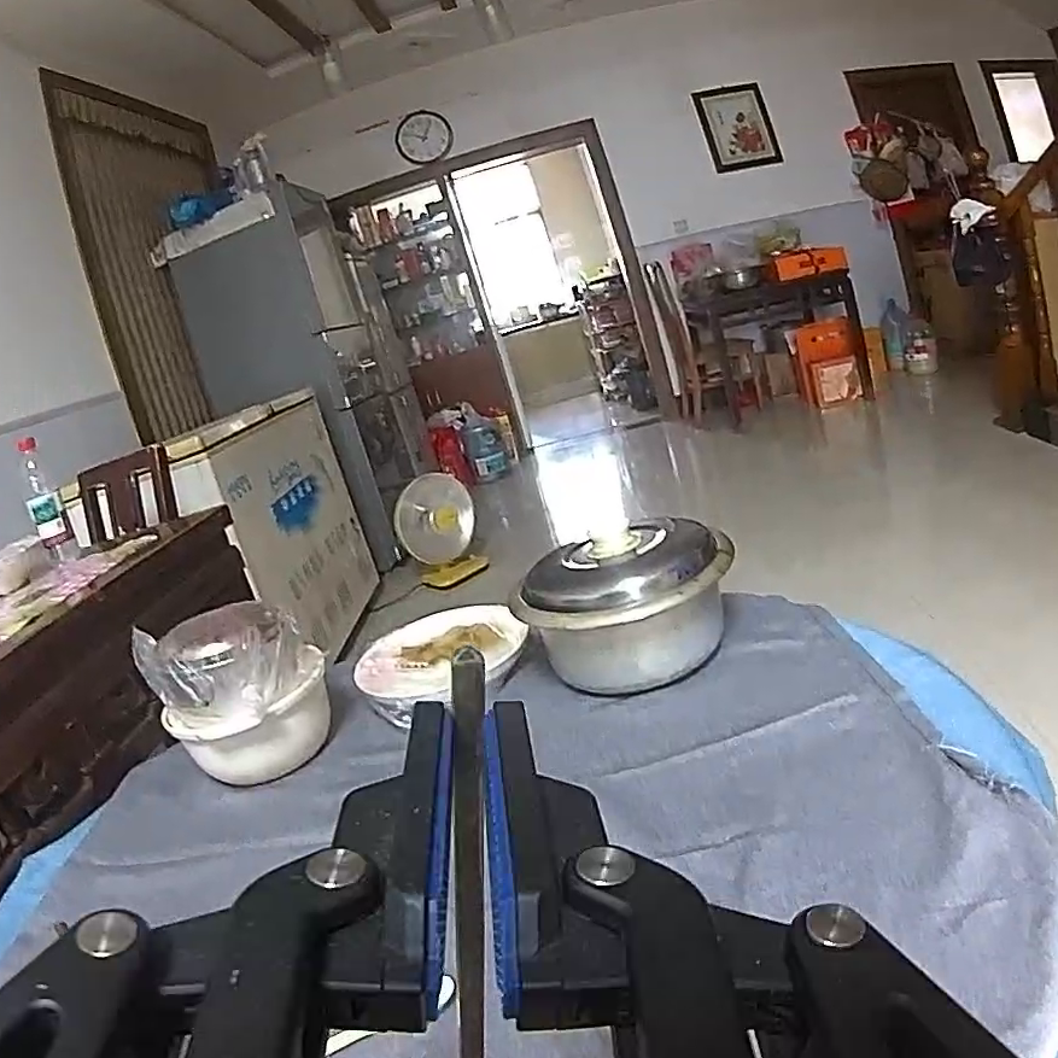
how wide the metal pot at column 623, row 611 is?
17.0 cm

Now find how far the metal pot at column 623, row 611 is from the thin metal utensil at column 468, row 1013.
53.5 cm

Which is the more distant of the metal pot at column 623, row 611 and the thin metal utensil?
The metal pot

